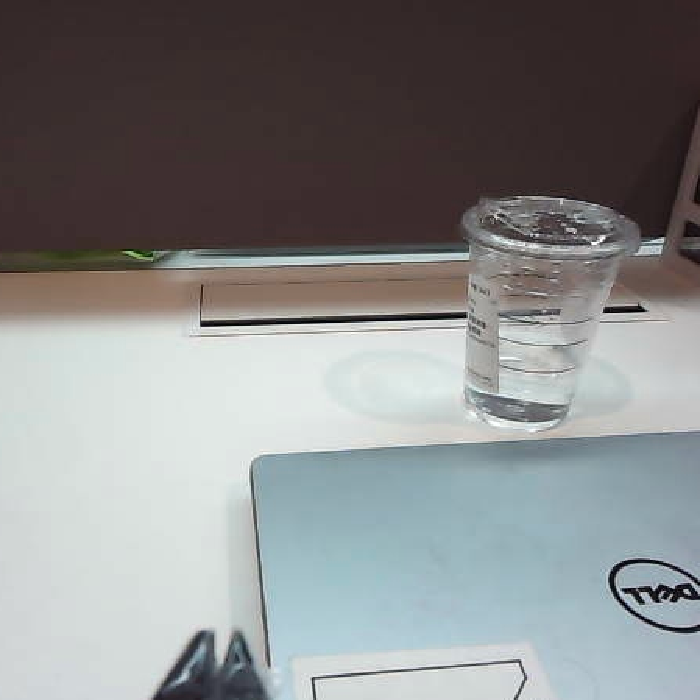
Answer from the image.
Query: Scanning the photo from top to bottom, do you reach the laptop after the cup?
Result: yes
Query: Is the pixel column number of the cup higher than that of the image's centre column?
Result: yes
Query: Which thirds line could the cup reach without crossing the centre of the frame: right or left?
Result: right
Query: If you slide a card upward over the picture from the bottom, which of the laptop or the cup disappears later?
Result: the cup
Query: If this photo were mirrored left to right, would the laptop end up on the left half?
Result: yes
